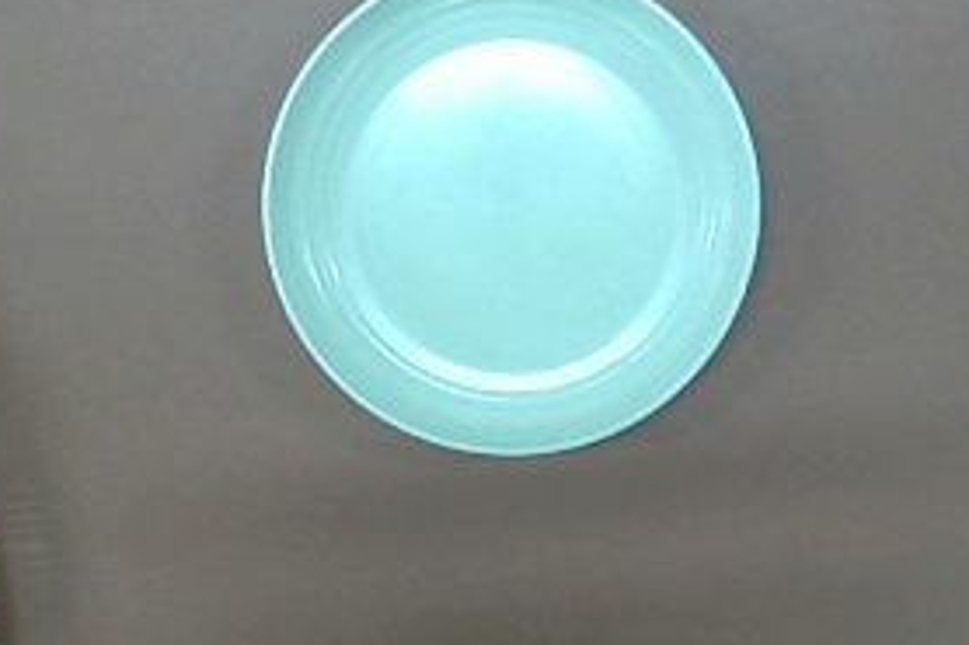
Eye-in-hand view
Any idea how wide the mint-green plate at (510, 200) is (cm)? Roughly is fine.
Approx. 20 cm
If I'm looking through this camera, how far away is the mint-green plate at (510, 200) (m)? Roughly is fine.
Approx. 0.55 m
